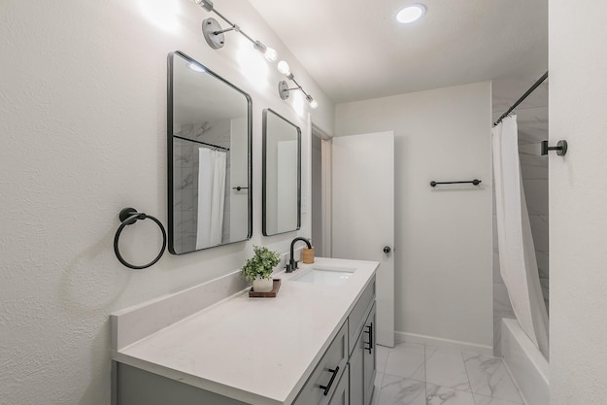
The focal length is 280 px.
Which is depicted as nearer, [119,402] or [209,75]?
[119,402]

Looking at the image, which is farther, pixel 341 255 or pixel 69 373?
pixel 341 255

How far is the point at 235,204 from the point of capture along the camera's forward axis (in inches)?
53.8

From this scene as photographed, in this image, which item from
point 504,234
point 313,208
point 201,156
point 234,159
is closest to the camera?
point 201,156

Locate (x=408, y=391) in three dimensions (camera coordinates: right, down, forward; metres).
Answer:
(0.71, 1.29, 1.87)

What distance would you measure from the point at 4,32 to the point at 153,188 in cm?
49

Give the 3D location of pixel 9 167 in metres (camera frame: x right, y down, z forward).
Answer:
(-0.66, -0.08, 0.62)

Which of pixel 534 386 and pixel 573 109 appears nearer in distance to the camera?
pixel 573 109

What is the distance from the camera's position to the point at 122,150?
85 centimetres

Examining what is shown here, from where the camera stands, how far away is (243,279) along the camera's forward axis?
136 cm

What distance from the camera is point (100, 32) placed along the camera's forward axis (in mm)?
798

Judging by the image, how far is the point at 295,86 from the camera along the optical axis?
6.57 feet

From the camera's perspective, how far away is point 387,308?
99.8 inches

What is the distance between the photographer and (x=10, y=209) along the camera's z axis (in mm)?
623

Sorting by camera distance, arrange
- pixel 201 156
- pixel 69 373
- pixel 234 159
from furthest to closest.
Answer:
pixel 234 159 > pixel 201 156 > pixel 69 373

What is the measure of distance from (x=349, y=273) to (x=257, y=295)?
0.74 meters

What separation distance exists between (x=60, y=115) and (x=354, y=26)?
156 cm

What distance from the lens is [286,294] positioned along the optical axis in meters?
1.28

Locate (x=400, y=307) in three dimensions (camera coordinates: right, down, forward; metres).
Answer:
(0.94, 1.02, 2.66)

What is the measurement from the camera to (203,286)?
1.11 m

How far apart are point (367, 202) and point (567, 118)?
70.0 inches

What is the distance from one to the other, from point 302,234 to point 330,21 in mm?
1411

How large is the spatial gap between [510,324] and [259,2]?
285 cm
